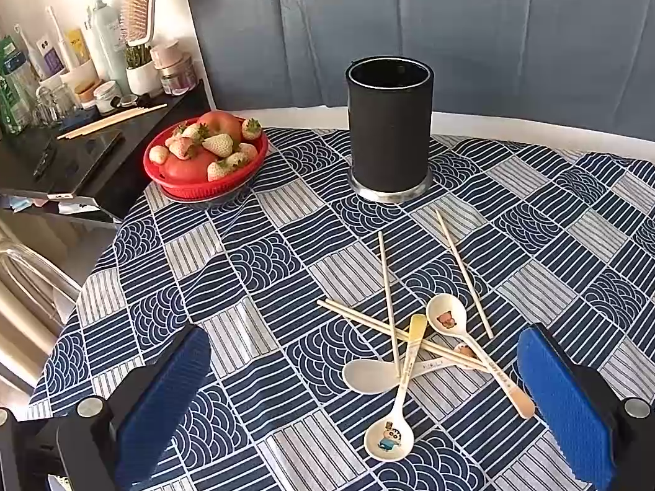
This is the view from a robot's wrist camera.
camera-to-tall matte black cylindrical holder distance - 39.7 cm
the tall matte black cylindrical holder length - 19.3 cm
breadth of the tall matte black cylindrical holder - 9.7 cm
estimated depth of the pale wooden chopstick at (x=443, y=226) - 46.2 cm
